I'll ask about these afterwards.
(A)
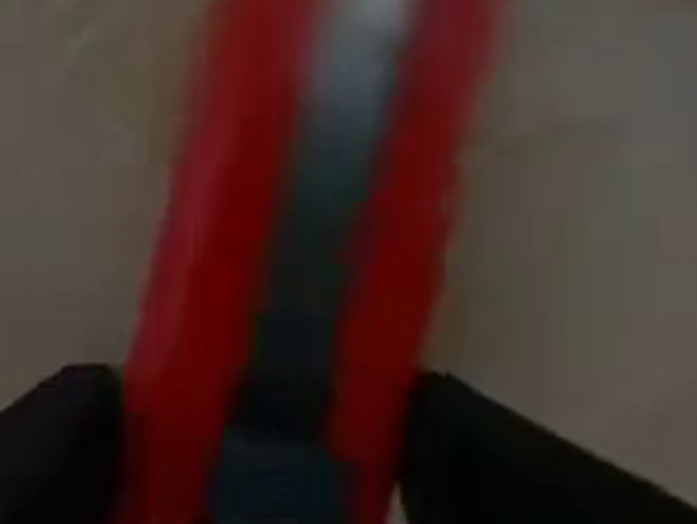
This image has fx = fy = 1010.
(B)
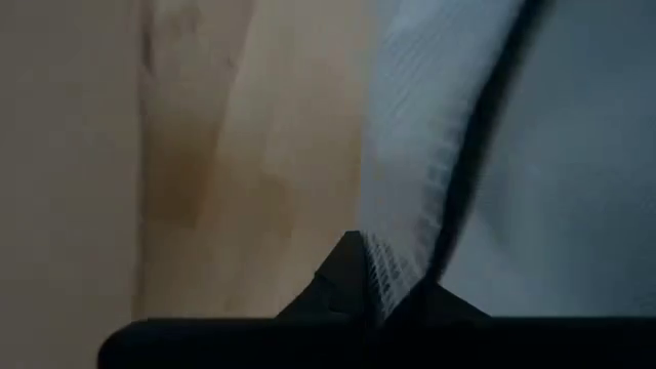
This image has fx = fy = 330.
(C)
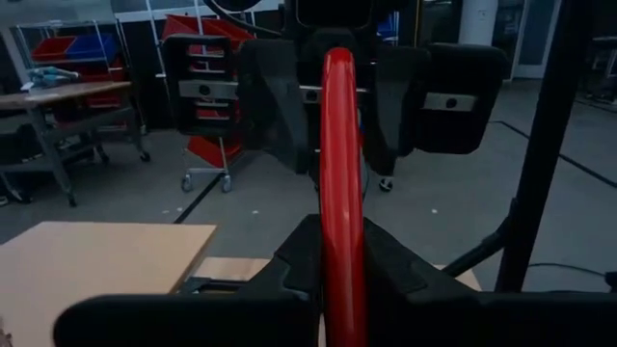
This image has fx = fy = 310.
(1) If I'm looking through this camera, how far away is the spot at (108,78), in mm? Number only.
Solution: 3688
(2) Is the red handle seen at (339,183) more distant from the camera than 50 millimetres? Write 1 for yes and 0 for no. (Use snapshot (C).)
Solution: 1
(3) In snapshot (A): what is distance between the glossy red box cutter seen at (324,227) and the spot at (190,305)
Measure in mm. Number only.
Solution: 14
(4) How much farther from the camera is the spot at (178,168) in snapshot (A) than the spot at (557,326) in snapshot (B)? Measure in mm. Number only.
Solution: 56
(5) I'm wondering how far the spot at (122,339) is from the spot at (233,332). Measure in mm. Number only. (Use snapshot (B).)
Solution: 12
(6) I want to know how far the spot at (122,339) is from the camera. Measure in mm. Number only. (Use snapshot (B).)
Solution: 36
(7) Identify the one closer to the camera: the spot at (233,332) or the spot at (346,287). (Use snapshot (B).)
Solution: spot at (233,332)
